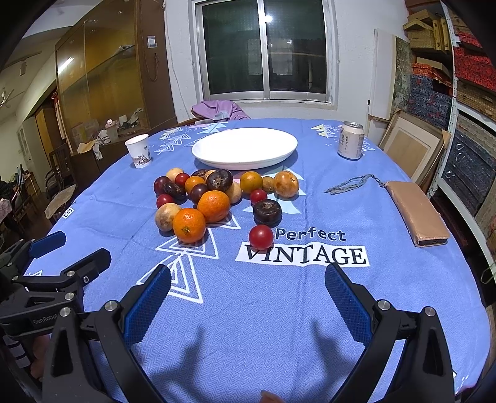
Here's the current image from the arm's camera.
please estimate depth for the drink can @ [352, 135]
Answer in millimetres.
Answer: 384 millimetres
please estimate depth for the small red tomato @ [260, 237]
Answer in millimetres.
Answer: 225 millimetres
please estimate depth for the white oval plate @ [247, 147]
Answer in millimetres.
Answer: 483 millimetres
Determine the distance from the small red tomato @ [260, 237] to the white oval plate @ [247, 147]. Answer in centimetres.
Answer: 32.6 centimetres
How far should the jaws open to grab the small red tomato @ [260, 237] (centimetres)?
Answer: 2.9 centimetres
